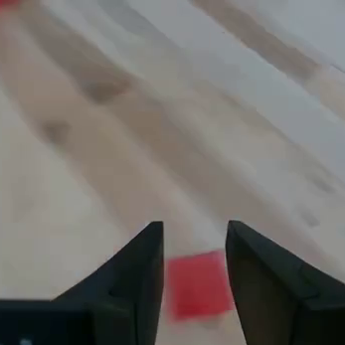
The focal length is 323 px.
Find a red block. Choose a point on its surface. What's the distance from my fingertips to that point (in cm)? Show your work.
Where the fingertips would meet: pixel (197, 235), depth ~ 10.9 cm
Red block: pixel (197, 284), depth ~ 18.1 cm
Forward = object depth - fingertip depth = 18.1 - 10.9 = 7.2 cm
Right of the fingertips ~ 0.7 cm
Down from the fingertips ~ 4.0 cm
Straight-line distance = sqrt(forward**2 + right**2 + down**2) = sqrt(7.2**2 + 0.7**2 + 4.0**2) = 8.3 cm
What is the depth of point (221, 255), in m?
0.188
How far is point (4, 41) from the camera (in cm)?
25.1
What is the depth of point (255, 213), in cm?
19.9
